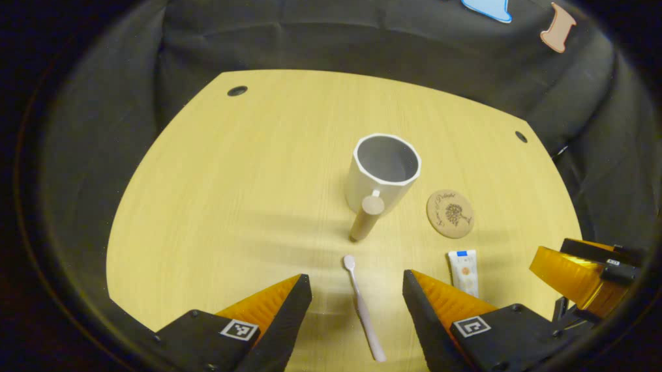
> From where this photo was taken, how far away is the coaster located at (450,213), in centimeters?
Estimated at 31.2cm.
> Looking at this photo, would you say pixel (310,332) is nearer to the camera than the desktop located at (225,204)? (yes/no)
Yes
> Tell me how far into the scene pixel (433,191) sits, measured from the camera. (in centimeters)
About 34.2cm.
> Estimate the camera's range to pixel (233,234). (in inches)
I'd say 11.2in.
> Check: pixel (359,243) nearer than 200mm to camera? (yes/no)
No
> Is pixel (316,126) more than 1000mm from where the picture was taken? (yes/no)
No
